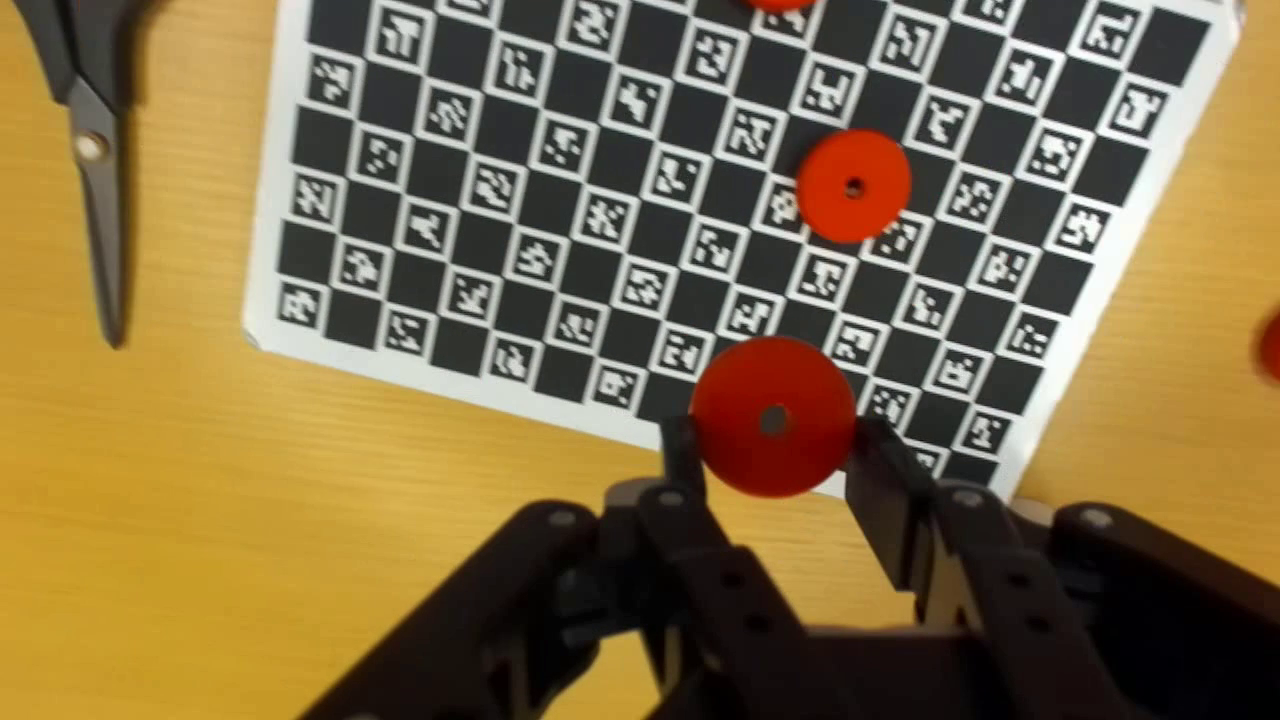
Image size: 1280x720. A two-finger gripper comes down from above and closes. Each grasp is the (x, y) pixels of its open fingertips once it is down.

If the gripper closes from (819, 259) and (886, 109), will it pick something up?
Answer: Yes

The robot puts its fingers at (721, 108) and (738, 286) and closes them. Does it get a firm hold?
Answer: No

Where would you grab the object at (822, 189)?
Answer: [[814, 266], [884, 98]]

